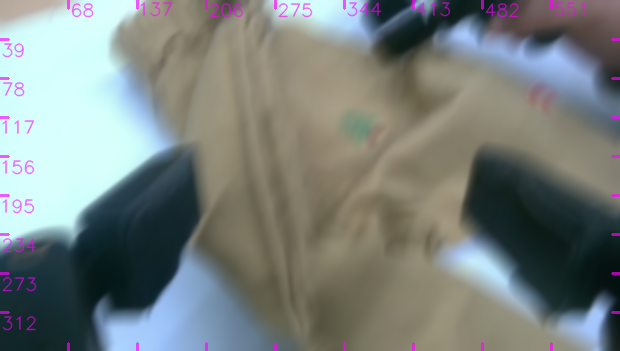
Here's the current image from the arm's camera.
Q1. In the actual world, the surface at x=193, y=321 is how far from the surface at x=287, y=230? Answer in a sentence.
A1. Measured in 3D, the distance from the surface at x=193, y=321 to the surface at x=287, y=230 is 2.8 inches.

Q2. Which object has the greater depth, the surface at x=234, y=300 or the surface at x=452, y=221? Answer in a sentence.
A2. Measured from the camera, the farther of the surface at x=234, y=300 and the surface at x=452, y=221 is the surface at x=452, y=221.

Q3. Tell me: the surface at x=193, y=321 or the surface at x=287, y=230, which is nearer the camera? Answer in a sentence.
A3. Looking at the surface at x=193, y=321 and the surface at x=287, y=230, the camera sits closer to the surface at x=287, y=230.

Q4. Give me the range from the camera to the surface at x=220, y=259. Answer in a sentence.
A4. The surface at x=220, y=259 sits 4.9 inches from the camera.

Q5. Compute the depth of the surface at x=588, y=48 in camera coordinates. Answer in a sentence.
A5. The camera sees the surface at x=588, y=48 at a depth of 9.3 inches.

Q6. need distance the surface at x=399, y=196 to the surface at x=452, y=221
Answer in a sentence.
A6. Measured in 3D, the distance from the surface at x=399, y=196 to the surface at x=452, y=221 is 1.9 inches.

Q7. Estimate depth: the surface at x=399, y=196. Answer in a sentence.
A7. Seen from the camera, the surface at x=399, y=196 lies at a depth of 6.6 inches.

